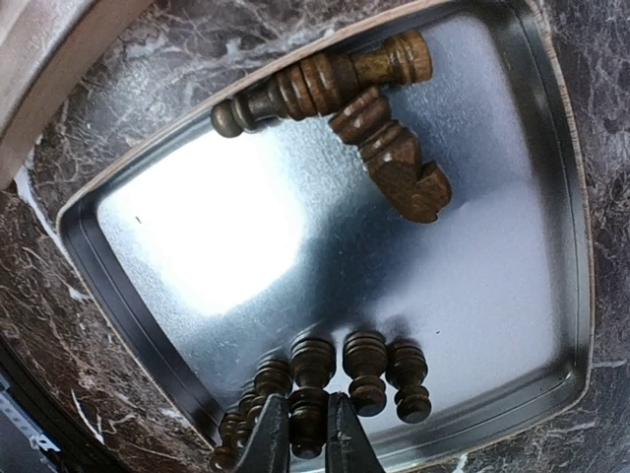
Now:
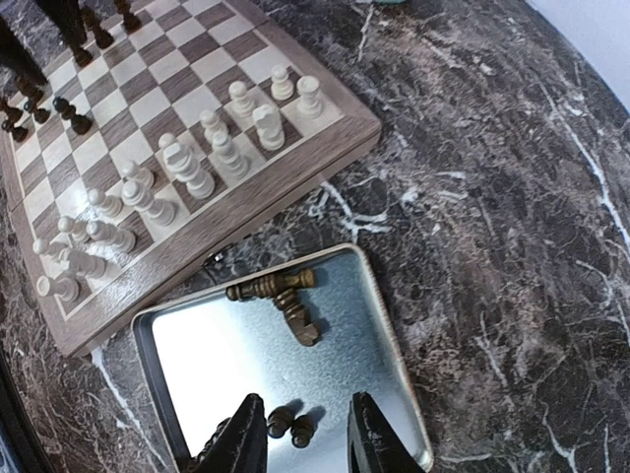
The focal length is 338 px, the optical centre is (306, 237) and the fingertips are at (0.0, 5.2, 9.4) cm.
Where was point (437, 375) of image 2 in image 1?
[623, 234]
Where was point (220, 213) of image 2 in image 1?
out of view
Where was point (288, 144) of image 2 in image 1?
out of view
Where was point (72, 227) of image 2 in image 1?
out of view
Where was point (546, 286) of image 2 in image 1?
out of view
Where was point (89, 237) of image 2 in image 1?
out of view
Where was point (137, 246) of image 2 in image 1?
out of view
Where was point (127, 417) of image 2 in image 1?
[80, 281]
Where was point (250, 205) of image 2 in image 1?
out of view
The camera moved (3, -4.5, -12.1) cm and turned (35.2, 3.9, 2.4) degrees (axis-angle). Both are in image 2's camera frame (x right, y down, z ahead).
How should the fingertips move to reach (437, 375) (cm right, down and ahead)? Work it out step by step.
In image 1: (623, 234)
Lens distortion: too large to triangulate
Estimated depth ~ 20.6 cm
Right of the camera ~ 9.0 cm
Down from the camera ~ 9.5 cm
From the fingertips = (right, down, depth) - fingertips = (9.0, 9.5, 20.6) - (0.0, 5.2, 9.4) = (9.0, 4.3, 11.2) cm
Would closing now pinch that exact spot? no
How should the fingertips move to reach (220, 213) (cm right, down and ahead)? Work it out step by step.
In image 1: out of view, so can't triangulate
Estimated depth ~ 21.2 cm
Right of the camera = (x - centre x) * depth / focal length = (220 - 306) * 21.2 / 338 = -5.4 cm
Down from the camera = (y - centre y) * depth / focal length = (213 - 237) * 21.2 / 338 = -1.5 cm
From the fingertips = (right, down, depth) - fingertips = (-5.4, -1.5, 21.2) - (0.0, 5.2, 9.4) = (-5.4, -6.7, 11.8) cm
Would closing now pinch that exact spot? no
